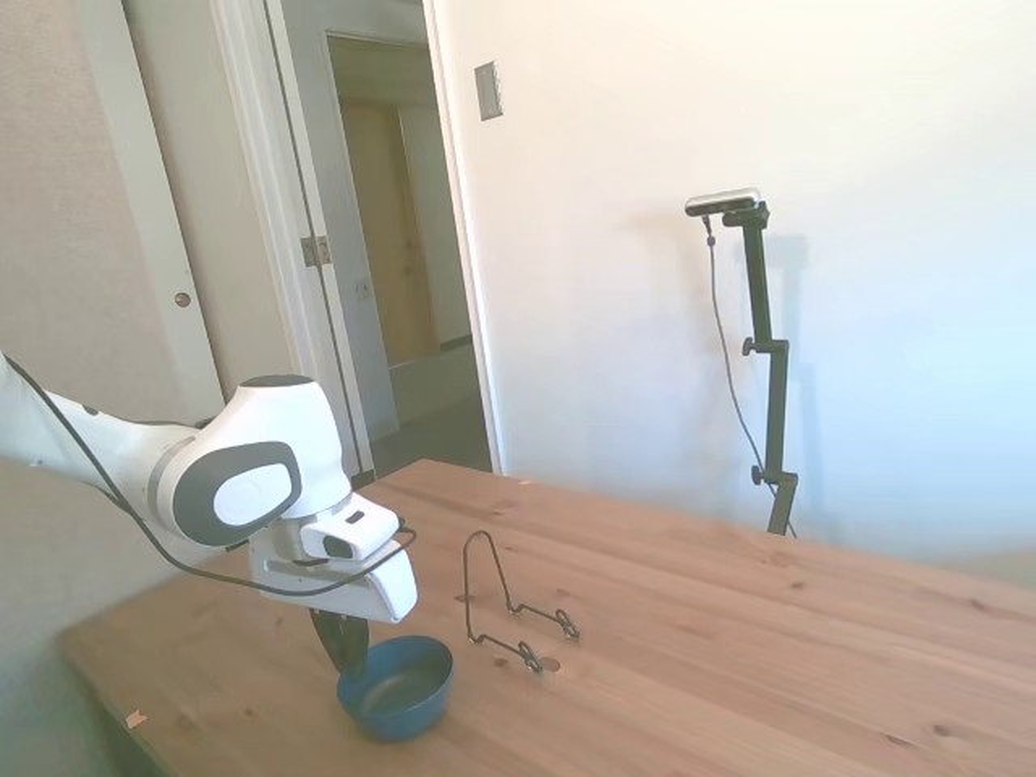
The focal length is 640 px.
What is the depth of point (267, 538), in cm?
68.7
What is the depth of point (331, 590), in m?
0.659
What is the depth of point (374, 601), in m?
0.635
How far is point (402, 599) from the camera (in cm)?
63.2
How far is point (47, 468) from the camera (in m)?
0.538
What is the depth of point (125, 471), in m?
0.579
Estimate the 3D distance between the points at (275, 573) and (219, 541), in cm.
16.4
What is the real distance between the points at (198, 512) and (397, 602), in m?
0.207
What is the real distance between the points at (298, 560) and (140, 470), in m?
0.172
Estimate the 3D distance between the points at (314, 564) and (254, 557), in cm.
9.9
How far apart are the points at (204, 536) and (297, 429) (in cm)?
11.9
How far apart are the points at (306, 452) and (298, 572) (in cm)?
15.6
